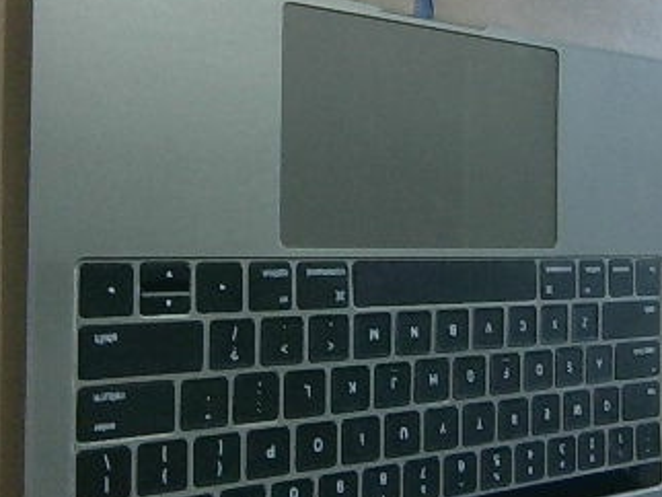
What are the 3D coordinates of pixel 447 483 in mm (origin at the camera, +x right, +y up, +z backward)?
(45, -91, -370)

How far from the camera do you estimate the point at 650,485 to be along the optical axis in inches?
17.20

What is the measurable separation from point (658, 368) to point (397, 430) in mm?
152

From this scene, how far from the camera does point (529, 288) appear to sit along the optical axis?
15.50 inches

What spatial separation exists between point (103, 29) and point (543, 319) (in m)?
0.213

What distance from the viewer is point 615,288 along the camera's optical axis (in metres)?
0.423

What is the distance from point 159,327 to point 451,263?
122mm

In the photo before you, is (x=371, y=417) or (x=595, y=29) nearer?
(x=371, y=417)

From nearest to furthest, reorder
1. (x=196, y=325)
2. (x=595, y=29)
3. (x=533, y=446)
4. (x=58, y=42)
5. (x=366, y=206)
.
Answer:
(x=58, y=42)
(x=196, y=325)
(x=366, y=206)
(x=533, y=446)
(x=595, y=29)

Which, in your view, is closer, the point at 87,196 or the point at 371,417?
the point at 87,196

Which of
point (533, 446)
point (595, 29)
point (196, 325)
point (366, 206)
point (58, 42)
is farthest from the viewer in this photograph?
point (595, 29)

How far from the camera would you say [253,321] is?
1.063 ft

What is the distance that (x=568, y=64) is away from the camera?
0.406 m

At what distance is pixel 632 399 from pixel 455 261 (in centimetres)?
12.3

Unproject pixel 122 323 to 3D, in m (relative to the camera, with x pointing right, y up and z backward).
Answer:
(-0.064, -0.023, -0.298)

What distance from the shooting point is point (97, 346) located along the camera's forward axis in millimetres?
294

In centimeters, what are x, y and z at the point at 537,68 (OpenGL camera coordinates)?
(8.7, 7.5, -39.6)

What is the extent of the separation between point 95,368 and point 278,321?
64mm

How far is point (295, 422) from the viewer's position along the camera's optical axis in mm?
334

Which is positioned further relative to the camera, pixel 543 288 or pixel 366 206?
pixel 543 288

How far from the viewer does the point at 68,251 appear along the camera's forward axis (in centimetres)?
28.8

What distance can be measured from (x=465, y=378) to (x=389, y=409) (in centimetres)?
3.8

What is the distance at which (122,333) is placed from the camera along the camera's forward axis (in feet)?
0.976
